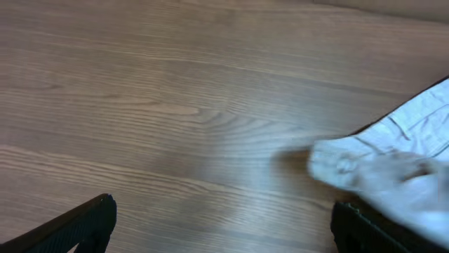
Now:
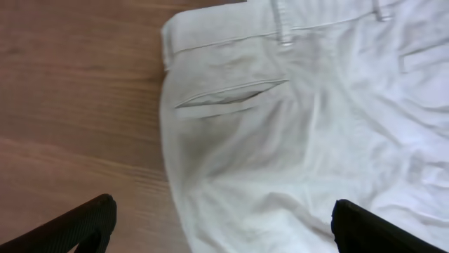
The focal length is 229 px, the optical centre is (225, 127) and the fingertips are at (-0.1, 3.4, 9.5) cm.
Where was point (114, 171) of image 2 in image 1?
[115, 174]
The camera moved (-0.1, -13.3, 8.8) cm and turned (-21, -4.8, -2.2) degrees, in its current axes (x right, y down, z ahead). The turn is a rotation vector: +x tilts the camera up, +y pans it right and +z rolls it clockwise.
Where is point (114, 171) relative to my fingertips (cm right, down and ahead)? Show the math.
Match in image 1: (115, 174)
Lens distortion: small
Corrected for the turn = (115, 174) rotated by (21, 4.8, 2.2) degrees = (138, 85)
Shift in y = 85 - 171 = -86 px
Pixels from centre = 85 - 127 = -42 px
Depth = (focal length * move down - pixels from centre * move ahead) / shift = (229 * (-13.3) - (-42) * 8.8) / (-86) = (-3045.7 - (-369.6)) / (-86) = -2676.1 / (-86) = 31.1 cm
Right of the camera: about -15.3 cm
Down from the camera: about 6.1 cm
Offset = (right, down, depth) - fingertips = (-15.3, 6.1, 31.1) - (-0.1, 3.4, 9.5) = (-15.2, 2.7, 21.6) cm
Would the fingertips close on that exact spot? no
